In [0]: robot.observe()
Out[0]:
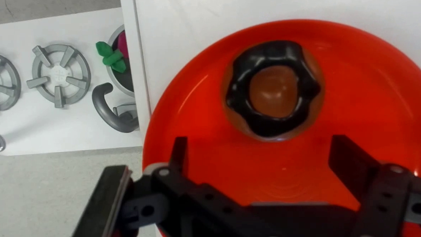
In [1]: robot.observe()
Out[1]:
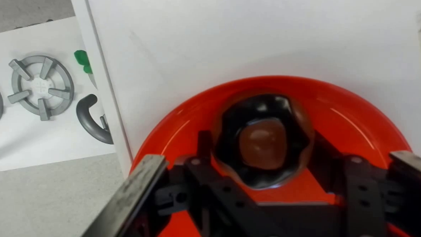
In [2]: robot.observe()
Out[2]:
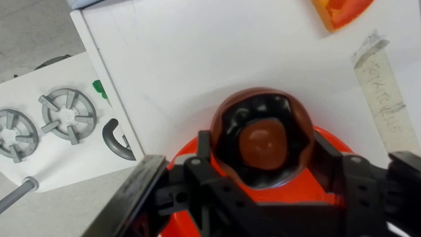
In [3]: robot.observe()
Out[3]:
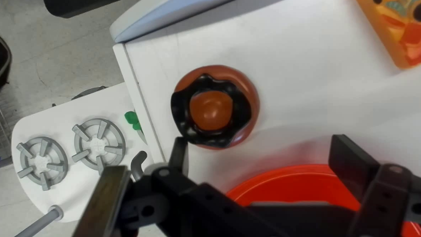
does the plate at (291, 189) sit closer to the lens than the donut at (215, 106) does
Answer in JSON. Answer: {"value": false}
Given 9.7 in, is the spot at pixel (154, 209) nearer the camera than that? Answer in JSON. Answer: {"value": true}
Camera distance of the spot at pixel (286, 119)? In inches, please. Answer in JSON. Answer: {"value_in": 7.6}
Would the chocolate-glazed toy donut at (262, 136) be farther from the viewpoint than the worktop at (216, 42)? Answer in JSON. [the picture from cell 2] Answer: {"value": false}
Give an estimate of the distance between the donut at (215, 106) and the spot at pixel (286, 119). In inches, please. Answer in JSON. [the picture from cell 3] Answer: {"value_in": 2.3}
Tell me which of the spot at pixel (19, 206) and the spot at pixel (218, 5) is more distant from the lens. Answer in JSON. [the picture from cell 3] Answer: {"value": "spot at pixel (19, 206)"}
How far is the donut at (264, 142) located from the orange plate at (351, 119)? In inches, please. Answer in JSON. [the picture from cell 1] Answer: {"value_in": 2.3}
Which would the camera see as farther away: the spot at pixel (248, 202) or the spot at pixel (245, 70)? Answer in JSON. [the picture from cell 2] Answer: {"value": "spot at pixel (245, 70)"}
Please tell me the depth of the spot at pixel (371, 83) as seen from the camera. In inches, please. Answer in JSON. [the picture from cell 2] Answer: {"value_in": 8.0}
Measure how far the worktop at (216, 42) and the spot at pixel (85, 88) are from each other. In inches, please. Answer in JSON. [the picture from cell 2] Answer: {"value_in": 20.4}
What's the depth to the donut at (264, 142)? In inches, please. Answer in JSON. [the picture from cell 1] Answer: {"value_in": 5.6}
